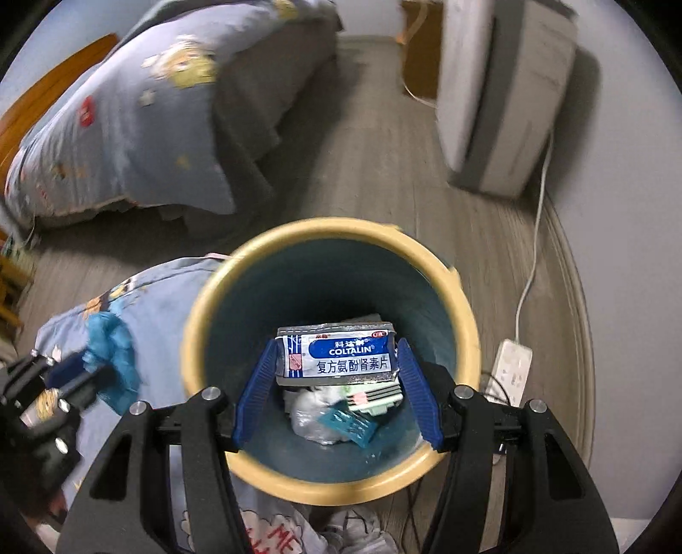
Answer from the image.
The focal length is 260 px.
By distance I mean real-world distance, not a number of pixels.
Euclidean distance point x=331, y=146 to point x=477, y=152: 45 centimeters
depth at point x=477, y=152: 53 centimeters
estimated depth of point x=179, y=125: 29 centimeters
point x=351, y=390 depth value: 32 centimeters
